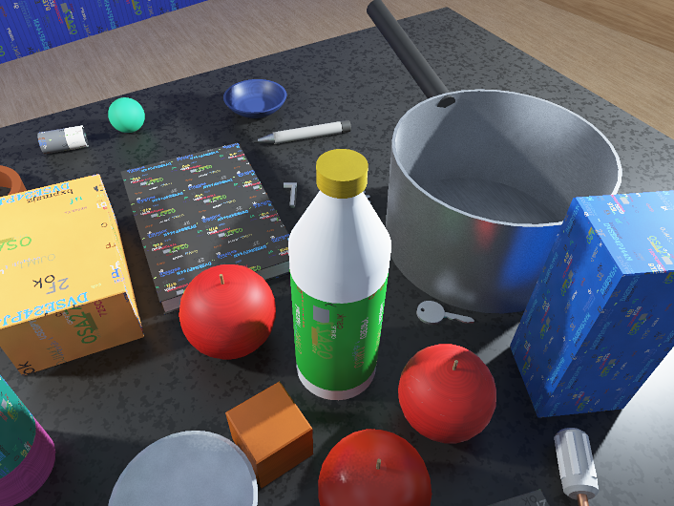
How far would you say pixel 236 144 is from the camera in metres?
0.656

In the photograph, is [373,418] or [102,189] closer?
[373,418]

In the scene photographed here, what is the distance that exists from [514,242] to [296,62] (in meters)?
0.513

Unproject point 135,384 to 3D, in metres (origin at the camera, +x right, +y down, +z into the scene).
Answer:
(-0.167, 0.109, 0.462)

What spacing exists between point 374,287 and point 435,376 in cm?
8.6

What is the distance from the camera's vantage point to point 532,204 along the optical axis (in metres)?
0.615

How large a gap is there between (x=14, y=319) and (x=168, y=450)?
0.156 m

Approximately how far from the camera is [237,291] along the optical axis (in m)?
0.439

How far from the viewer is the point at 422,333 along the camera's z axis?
1.646 ft

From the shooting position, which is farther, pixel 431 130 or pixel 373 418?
pixel 431 130

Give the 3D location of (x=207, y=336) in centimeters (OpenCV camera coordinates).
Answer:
(-10.0, 6.5, 43.4)

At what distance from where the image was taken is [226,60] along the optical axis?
8.728 ft

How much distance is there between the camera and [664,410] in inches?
17.94

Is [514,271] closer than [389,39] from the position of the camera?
Yes

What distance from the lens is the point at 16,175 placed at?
605 millimetres

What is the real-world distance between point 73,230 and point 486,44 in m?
0.680

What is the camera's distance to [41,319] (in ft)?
1.412

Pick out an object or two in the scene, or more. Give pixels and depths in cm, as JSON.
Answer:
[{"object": "marker", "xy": [305, 133], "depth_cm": 68.7}, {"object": "book", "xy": [204, 220], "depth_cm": 56.8}, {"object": "pot", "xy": [483, 178], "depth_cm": 64.2}, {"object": "bowl", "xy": [255, 97], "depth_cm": 75.3}]
